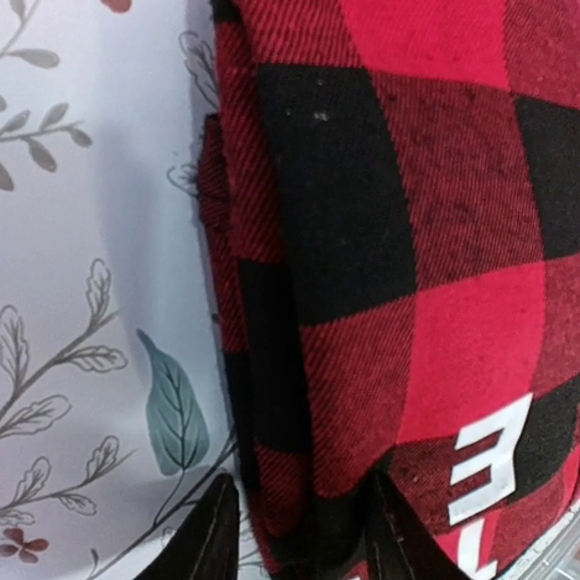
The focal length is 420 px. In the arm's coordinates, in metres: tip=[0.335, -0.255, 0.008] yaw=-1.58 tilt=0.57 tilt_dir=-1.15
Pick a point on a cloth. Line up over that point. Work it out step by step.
Cloth: at (432, 177)
Where the gripper would land: (301, 490)
Offset right in the image ~ 0.014 m
Offset up in the image ~ 0.073 m
Image right, in the arm's axes = (cos(yaw), sin(yaw)) = (cos(-1.58), sin(-1.58)) = (-0.009, -1.000)
Image up, in the arm's axes = (-sin(yaw), cos(yaw)) = (1.000, -0.009)
Move = offset right * image right + offset up * image up = 0.014 * (-0.009, -1.000) + 0.073 * (1.000, -0.009) = (0.073, -0.015) m
Target = tip + move = (0.335, -0.255) + (0.073, -0.015) = (0.408, -0.270) m
Length of the move = sqrt(0.073**2 + (-0.015)**2) = 0.075 m
Lined up to begin with (within 0.02 m)? 0.075 >= 0.02, so no
